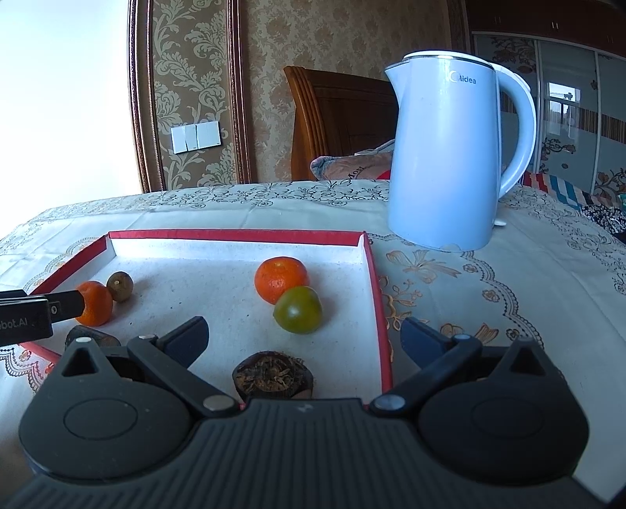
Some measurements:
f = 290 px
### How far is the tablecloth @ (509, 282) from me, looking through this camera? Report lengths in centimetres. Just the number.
24.5

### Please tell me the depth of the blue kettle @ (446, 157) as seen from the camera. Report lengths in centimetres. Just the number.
28.6

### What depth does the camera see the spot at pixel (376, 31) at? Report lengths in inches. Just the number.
53.4

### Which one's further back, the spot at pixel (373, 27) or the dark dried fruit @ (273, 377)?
spot at pixel (373, 27)

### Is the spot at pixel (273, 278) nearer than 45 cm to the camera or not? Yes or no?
yes

